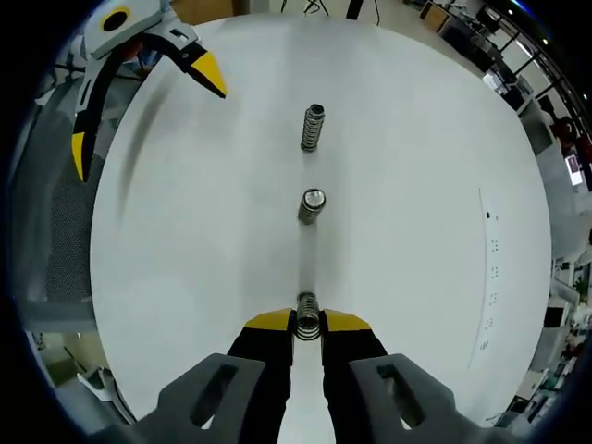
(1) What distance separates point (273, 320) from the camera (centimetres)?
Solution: roughly 9.3cm
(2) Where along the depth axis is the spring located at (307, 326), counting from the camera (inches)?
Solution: roughly 4.4in
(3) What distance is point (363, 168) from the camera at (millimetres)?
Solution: roughly 189mm
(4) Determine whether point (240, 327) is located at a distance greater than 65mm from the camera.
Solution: yes
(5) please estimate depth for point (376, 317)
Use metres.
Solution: roughly 0.167m
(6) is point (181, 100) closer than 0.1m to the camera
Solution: no
